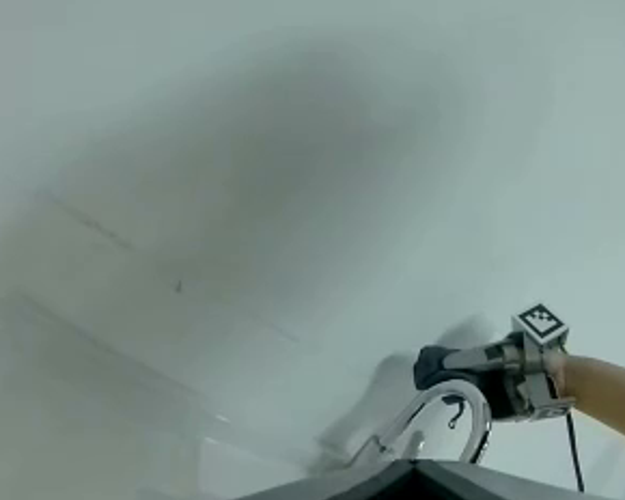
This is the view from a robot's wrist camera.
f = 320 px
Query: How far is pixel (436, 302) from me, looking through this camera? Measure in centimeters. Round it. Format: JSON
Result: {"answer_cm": 47}
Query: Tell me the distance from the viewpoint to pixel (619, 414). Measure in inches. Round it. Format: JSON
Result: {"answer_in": 10}
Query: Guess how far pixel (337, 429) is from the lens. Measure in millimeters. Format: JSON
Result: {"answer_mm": 463}
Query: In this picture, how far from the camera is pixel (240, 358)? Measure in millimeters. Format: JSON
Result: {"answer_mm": 419}
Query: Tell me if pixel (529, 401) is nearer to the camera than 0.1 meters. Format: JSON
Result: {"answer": false}
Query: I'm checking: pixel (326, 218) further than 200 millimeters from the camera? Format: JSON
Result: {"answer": true}
